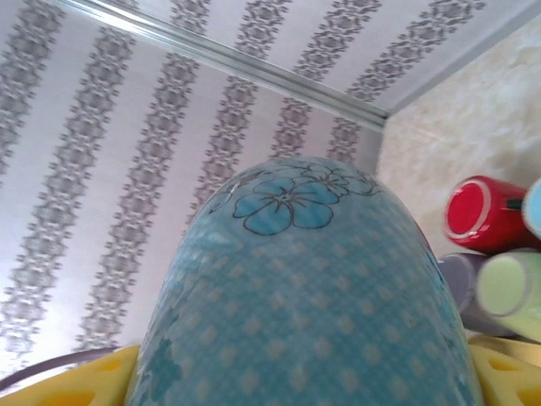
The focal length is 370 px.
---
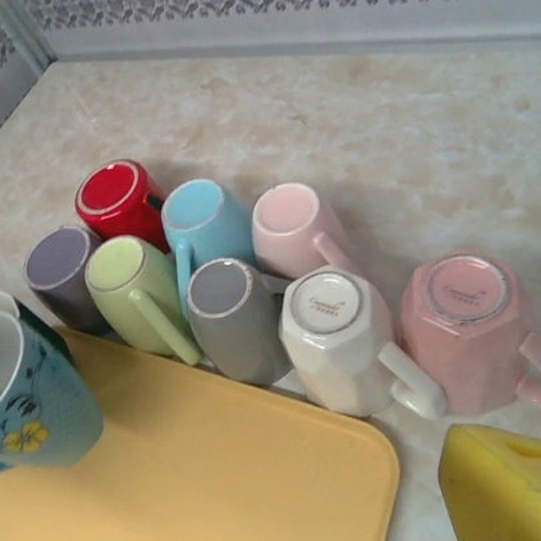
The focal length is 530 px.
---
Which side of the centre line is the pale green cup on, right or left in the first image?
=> Right.
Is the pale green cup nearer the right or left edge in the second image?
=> Left.
